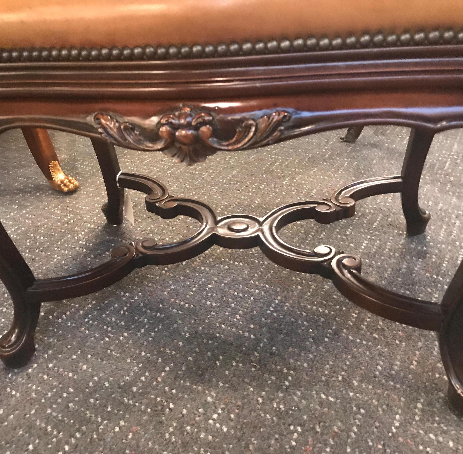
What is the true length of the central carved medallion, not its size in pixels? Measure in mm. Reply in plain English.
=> That's around 178 millimetres.
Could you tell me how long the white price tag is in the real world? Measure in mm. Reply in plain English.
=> around 59 millimetres
